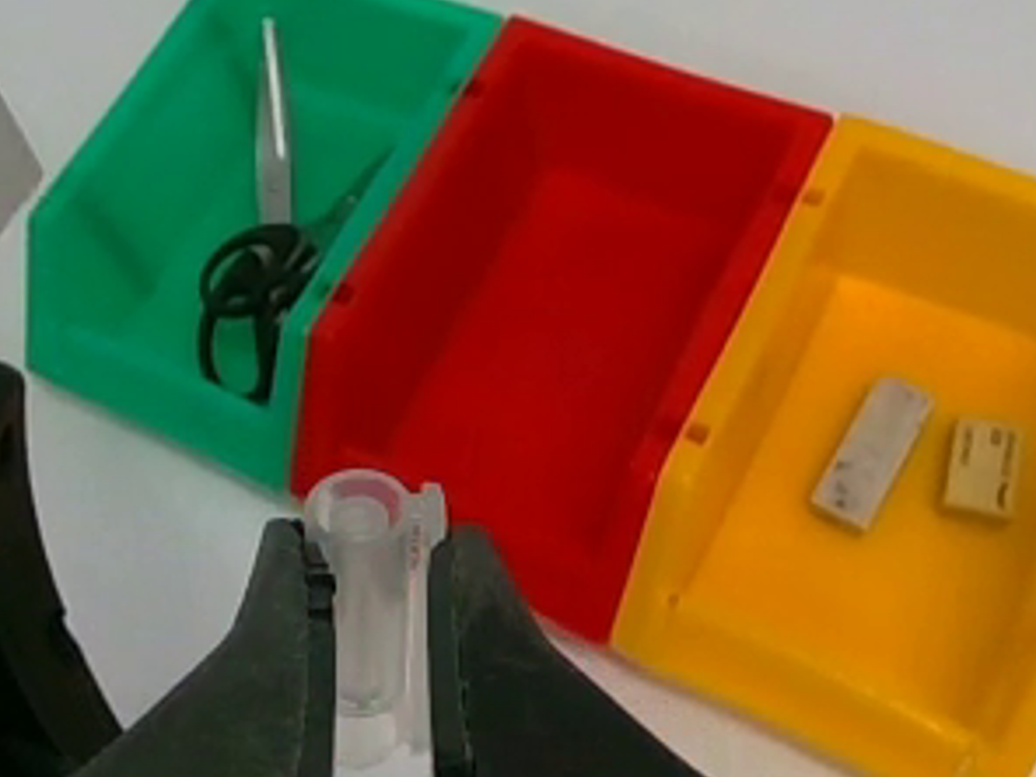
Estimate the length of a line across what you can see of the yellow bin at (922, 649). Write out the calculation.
Physical span ≈ 18.3 cm
Edges: (820, 751), (1013, 173)
Apparent span = √((1013 − 820)² + (751 − 173)²) = 609 px
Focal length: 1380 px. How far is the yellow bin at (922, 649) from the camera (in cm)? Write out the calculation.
Depth = focal length × physical span ÷ apparent span = 1380 × 18.3 ÷ 609 = 41.5 cm
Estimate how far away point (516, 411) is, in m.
0.495
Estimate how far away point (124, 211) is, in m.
0.520
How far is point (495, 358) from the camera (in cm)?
50.8
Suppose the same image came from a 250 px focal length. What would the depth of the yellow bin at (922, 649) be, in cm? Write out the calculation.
Depth = focal length × physical span ÷ apparent span = 250 × 18.3 ÷ 609 = 7.5 cm
